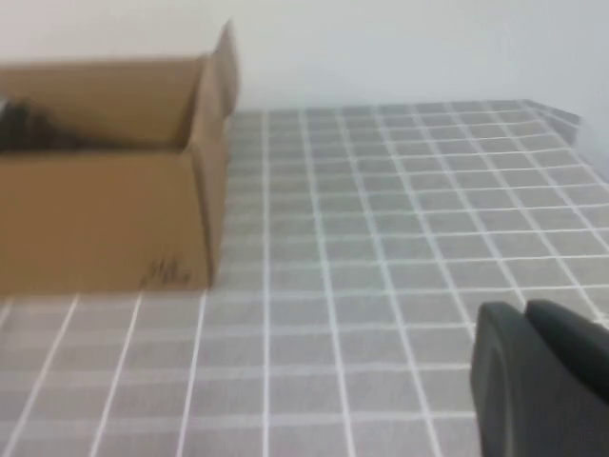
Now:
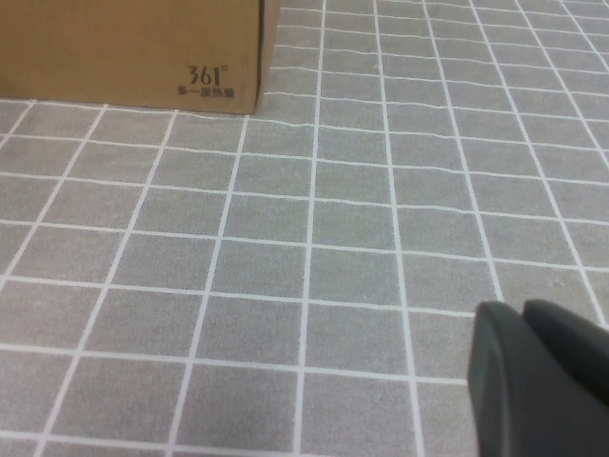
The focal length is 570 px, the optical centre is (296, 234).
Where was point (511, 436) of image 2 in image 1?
on the gripper
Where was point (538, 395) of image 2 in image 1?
on the gripper
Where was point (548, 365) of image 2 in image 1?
on the gripper
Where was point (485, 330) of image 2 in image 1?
on the gripper
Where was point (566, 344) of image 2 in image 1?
on the gripper
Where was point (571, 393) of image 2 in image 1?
on the gripper
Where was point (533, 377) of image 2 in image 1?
on the gripper
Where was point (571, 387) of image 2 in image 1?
on the gripper
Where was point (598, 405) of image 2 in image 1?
on the gripper
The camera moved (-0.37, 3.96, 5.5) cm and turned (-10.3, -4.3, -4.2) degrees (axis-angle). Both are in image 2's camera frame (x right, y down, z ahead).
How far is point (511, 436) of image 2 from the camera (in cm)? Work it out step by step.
Same point in image 1: it moves with the camera, so can't triangulate
Depth by eye: about 7.2 cm
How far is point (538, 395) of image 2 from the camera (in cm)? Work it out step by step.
Same point in image 1: it moves with the camera, so can't triangulate
Depth by eye: about 8.2 cm
